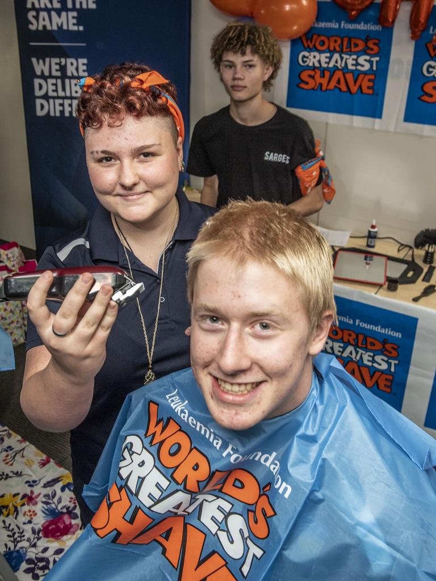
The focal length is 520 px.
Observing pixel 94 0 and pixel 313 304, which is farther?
pixel 94 0

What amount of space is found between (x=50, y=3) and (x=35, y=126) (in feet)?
2.61

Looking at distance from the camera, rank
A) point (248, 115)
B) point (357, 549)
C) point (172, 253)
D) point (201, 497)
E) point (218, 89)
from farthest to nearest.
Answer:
point (218, 89), point (248, 115), point (172, 253), point (201, 497), point (357, 549)

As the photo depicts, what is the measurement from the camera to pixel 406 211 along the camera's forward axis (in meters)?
3.17

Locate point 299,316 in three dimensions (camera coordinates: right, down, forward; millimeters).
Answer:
(166, 53, 1056)

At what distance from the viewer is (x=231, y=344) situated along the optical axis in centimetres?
101

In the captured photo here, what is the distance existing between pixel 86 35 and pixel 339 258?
2164 millimetres

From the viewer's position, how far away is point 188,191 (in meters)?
3.85

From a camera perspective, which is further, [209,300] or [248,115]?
[248,115]

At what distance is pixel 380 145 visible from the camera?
10.2ft

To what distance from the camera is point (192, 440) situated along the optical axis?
134 centimetres

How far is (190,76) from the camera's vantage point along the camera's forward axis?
3738mm

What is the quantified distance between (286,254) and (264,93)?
2683mm

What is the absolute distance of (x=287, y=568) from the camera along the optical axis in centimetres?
108

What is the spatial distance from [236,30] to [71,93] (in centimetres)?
134

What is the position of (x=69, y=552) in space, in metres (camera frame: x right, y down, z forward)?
(-0.36, 0.64, 1.26)

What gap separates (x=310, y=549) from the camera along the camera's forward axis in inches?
42.4

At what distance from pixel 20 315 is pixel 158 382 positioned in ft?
8.51

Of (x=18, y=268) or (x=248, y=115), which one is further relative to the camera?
(x=18, y=268)

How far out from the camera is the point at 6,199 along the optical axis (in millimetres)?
5062

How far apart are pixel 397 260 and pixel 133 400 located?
2.07 metres

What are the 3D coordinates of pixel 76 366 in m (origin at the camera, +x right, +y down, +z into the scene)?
(-0.28, 0.15, 1.02)

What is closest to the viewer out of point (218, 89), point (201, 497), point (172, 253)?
point (201, 497)
